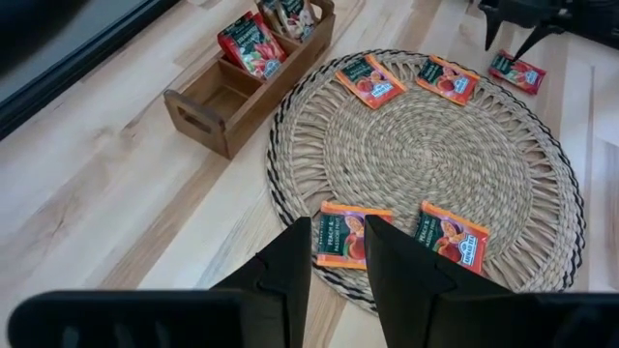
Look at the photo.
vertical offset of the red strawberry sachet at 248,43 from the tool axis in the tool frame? up 7.8cm
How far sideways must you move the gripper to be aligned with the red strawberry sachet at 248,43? left 8.5cm
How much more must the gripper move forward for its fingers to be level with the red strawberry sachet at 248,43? approximately 29.7cm
